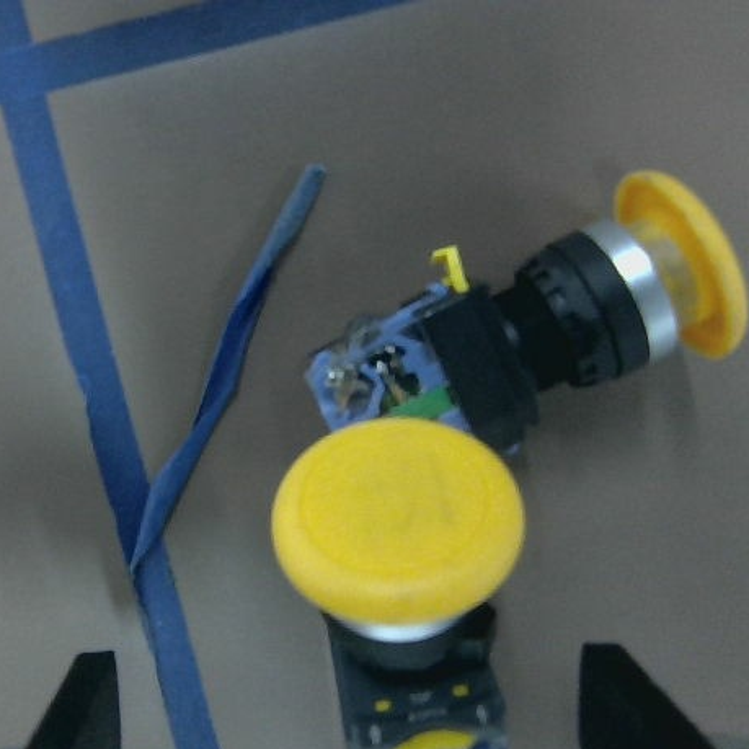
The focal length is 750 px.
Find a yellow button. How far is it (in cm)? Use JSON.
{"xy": [397, 514], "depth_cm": 11.3}
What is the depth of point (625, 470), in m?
0.174
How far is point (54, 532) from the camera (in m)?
0.175
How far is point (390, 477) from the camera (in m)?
0.117
